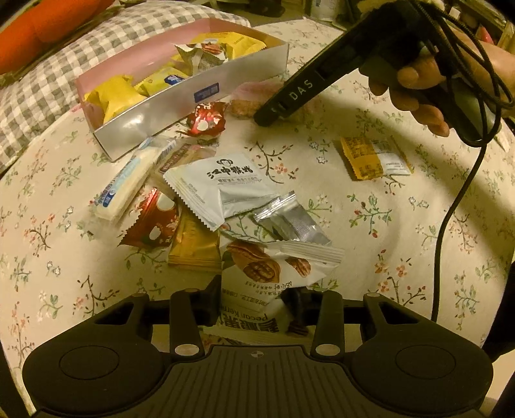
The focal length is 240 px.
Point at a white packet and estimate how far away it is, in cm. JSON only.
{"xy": [222, 186], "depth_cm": 16.6}
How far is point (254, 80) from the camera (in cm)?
25.8
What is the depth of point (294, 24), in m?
0.38
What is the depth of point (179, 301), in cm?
8.8
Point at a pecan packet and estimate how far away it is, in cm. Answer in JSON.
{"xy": [274, 273], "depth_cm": 11.8}
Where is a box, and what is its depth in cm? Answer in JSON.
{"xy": [200, 96], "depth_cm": 22.6}
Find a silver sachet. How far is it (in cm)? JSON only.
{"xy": [290, 222], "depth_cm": 17.7}
